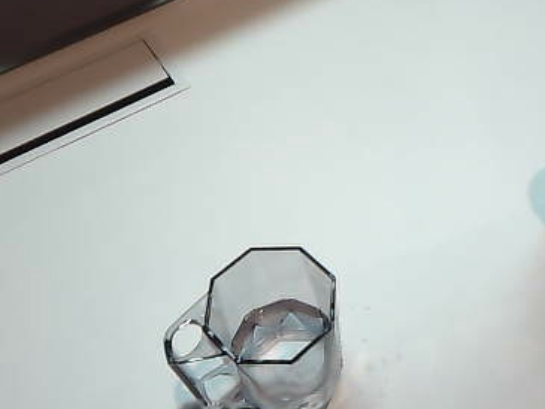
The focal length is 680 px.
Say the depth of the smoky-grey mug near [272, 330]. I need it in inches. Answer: approx. 19.5 in
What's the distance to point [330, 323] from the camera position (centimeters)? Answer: approx. 39.2 cm
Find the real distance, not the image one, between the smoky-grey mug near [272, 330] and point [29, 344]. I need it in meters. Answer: approx. 0.195 m
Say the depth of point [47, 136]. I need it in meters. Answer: approx. 0.689 m
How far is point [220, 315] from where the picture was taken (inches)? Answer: approx. 17.0 in
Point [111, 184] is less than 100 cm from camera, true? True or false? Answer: true
